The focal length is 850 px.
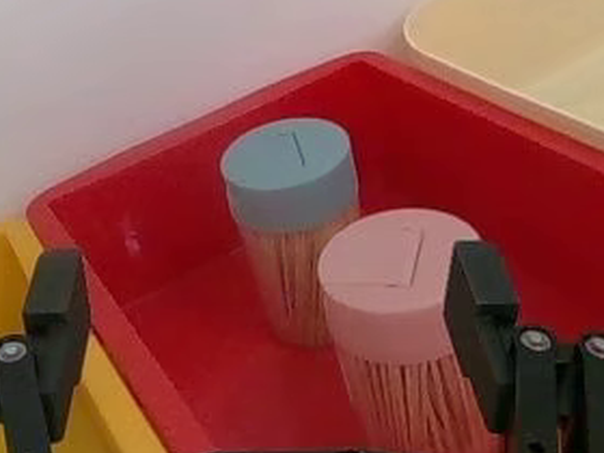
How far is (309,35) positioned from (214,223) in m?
0.102

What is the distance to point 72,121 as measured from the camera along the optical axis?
1.211 ft

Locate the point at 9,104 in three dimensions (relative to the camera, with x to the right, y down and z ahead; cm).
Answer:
(-12.4, -5.2, 35.2)

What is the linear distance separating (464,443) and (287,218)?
0.097 m

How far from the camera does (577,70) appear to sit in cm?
48.6

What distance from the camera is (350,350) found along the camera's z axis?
0.254 m

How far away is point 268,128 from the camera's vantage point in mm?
335

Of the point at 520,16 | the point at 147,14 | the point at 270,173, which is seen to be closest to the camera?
the point at 270,173

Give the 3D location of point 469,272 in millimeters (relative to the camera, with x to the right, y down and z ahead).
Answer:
(31, 9, 164)

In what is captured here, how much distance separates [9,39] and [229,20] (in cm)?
10.0

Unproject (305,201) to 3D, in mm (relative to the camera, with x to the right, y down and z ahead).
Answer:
(1, -9, 303)

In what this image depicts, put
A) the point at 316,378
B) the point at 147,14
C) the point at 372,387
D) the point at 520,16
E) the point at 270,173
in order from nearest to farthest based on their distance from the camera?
the point at 372,387
the point at 270,173
the point at 316,378
the point at 147,14
the point at 520,16

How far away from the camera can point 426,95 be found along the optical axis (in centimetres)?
36.4

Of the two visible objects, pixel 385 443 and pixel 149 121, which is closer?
pixel 385 443

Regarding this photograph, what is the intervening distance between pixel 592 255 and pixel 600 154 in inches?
1.47

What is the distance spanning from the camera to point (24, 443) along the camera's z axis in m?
0.131

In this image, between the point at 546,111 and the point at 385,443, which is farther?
the point at 546,111

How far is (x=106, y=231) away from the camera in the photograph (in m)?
0.376

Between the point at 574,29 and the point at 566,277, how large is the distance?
205 mm

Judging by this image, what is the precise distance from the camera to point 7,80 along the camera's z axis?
34.8cm

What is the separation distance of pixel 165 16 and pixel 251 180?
0.355ft

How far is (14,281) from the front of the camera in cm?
35.4

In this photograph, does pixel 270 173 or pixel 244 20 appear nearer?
pixel 270 173
